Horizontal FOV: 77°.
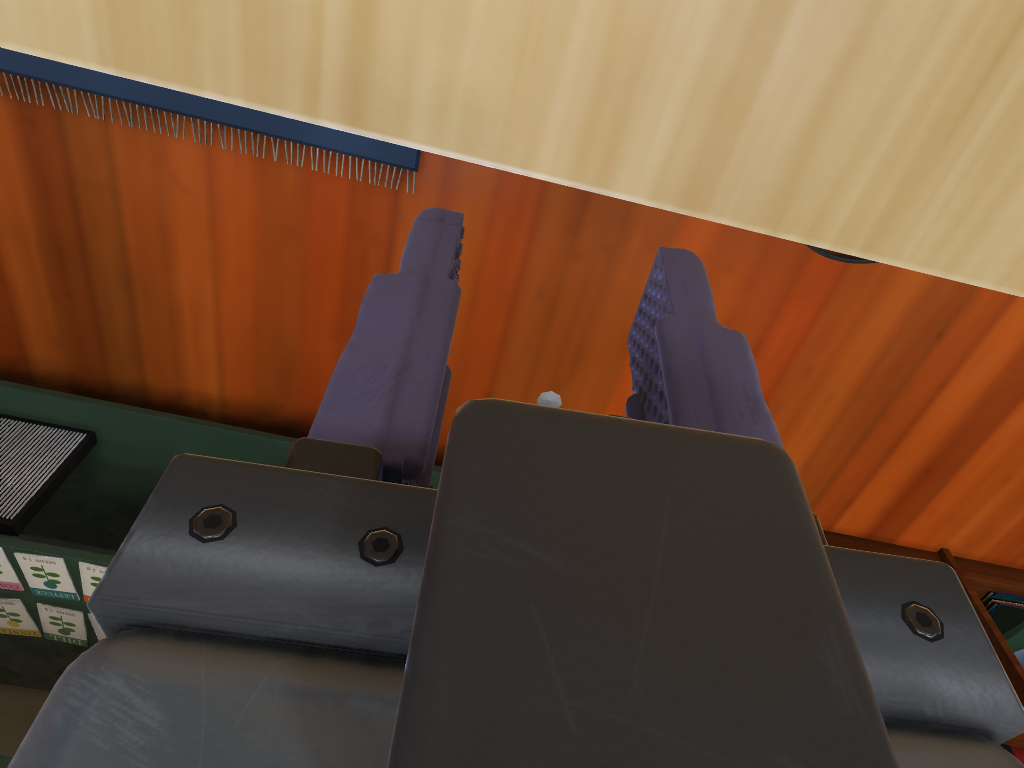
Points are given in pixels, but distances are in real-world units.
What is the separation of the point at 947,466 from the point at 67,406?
1.876 m

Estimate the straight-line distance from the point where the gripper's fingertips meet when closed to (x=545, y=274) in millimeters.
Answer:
1070

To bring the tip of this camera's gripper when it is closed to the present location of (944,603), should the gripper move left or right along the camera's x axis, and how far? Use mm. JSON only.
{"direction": "right", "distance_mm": 41}

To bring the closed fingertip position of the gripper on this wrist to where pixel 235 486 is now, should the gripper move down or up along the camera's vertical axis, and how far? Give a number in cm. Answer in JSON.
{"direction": "down", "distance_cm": 3.7}

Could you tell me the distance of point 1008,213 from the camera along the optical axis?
0.782 feet

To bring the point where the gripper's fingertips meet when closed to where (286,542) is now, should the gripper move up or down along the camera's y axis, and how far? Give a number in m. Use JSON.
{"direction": "down", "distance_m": 0.042}

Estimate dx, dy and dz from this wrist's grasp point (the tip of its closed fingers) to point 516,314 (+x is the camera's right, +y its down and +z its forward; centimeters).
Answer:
(-0.1, -11.1, 110.8)

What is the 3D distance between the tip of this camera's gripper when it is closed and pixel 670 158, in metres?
0.106

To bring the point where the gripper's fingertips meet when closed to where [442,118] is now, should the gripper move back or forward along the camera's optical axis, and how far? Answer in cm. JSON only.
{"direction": "forward", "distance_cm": 7.2}

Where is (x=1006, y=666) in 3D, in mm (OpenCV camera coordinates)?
(1055, 603, 1371)

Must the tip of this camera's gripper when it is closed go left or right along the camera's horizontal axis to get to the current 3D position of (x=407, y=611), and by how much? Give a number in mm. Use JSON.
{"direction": "left", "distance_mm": 20}

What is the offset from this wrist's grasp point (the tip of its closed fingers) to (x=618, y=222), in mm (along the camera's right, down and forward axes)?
(180, -262, 987)

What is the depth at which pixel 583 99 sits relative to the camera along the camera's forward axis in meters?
0.222

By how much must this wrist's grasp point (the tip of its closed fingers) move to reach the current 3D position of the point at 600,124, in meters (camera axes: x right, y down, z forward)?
(0.022, -0.066, 0.071)

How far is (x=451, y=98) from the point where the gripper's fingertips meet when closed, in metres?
0.105

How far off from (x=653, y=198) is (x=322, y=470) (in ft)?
0.632

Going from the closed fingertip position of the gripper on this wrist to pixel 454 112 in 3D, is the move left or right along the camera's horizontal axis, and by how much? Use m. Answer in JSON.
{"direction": "left", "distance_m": 0.030}

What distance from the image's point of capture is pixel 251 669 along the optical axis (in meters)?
0.057

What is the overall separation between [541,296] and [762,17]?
1.034 m

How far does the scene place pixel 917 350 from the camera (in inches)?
50.03
